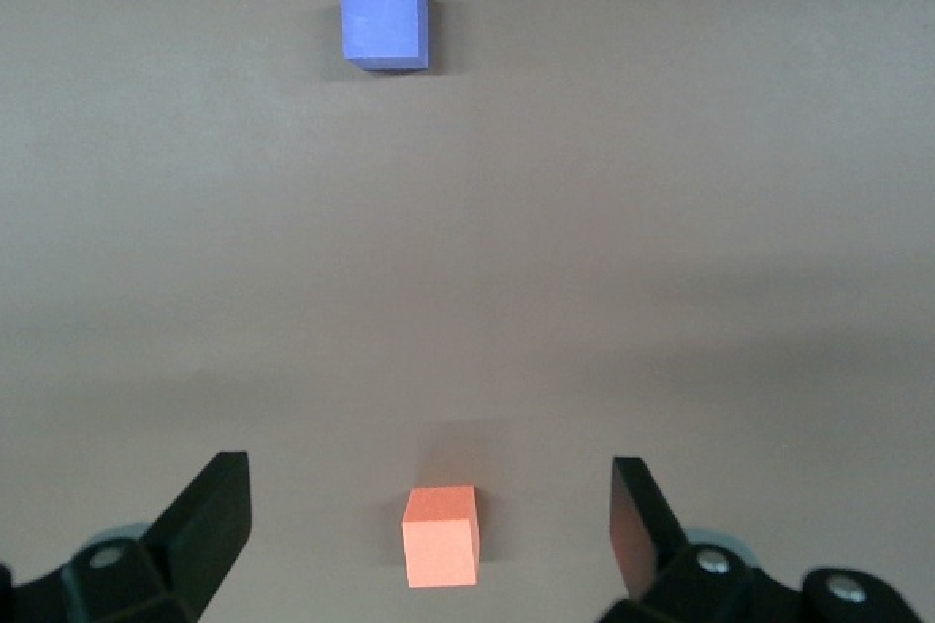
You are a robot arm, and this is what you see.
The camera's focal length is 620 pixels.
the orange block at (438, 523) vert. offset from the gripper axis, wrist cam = Down by 22.2 centimeters
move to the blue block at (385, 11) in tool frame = Left by 5.5 centimeters, up by 20.2 centimeters, forward by 33.2 centimeters
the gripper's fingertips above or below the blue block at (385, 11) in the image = Below
